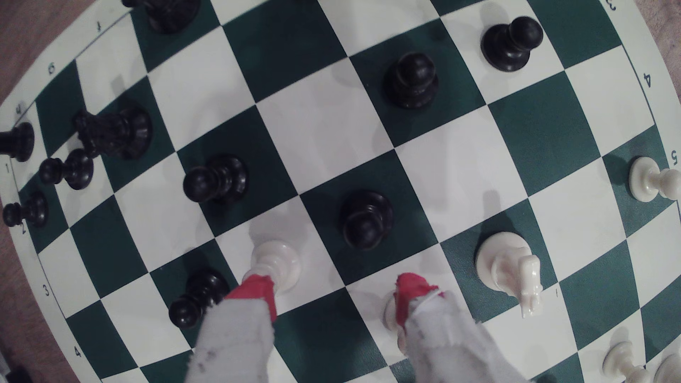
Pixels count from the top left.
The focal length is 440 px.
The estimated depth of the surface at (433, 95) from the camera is 14.6 cm.
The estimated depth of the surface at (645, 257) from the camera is 14.9 cm.
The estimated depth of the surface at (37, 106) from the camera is 15.5 cm.
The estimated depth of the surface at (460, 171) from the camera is 15.0 cm.
